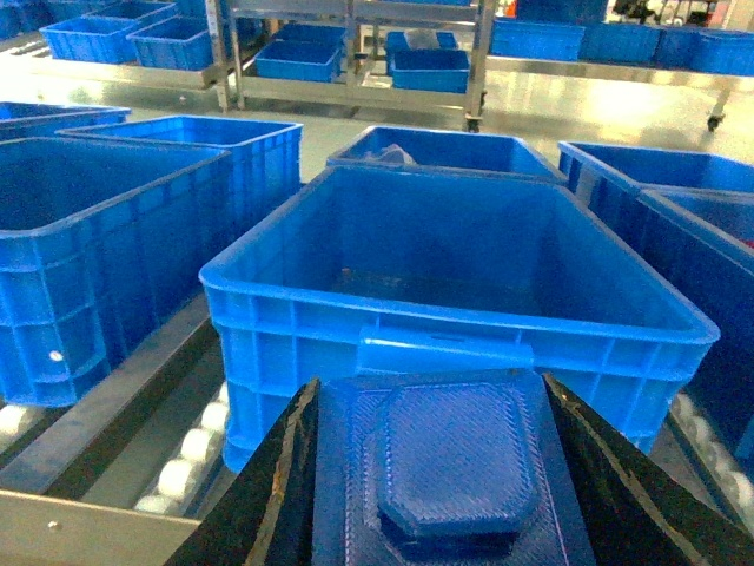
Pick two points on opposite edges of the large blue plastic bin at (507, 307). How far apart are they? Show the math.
Actual span ~ 30.5 cm
Edges: (212, 312), (692, 305)
Apparent span = sqrt((692 - 212)**2 + (312 - 305)**2) = 480 px
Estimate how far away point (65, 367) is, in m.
0.39
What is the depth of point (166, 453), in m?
0.40
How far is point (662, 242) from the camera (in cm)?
57.6
